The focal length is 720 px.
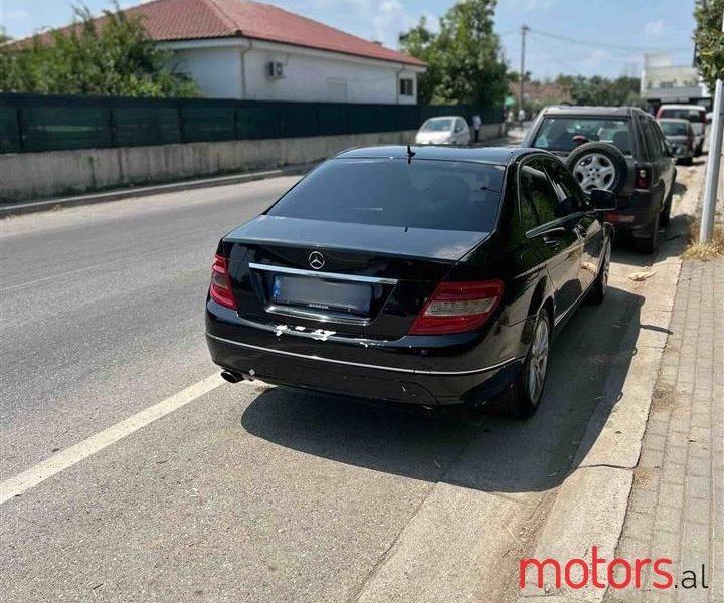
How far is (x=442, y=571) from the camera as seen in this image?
292 cm

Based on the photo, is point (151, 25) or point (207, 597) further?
point (151, 25)

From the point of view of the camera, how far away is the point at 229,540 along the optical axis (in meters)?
3.11

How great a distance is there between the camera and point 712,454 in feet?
12.2

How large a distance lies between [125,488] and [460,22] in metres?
47.2

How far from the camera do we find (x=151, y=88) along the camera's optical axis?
22969 millimetres

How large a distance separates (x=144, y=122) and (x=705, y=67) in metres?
15.1

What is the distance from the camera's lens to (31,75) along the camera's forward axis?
21.8m

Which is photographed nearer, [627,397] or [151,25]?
[627,397]

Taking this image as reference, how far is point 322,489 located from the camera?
3533 mm

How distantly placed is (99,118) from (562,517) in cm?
1701

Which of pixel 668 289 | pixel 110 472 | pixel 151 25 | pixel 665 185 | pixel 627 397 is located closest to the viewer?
pixel 110 472

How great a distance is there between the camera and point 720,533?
9.92 feet

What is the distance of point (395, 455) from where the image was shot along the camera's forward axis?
3.90m

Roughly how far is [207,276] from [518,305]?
506cm

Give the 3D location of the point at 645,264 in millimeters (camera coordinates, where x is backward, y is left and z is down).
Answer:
(-8734, -3440, -446)

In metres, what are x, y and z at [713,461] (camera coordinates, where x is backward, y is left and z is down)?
(-3.63, -1.78, 0.81)

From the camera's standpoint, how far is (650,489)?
3385 mm

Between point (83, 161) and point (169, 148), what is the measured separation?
10.1ft

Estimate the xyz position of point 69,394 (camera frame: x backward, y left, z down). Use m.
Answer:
(-4.71, 1.91, 0.61)

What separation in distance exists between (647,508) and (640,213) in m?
6.12

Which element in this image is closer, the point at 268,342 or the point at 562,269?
the point at 268,342

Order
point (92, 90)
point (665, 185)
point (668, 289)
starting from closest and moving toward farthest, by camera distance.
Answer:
point (668, 289) → point (665, 185) → point (92, 90)
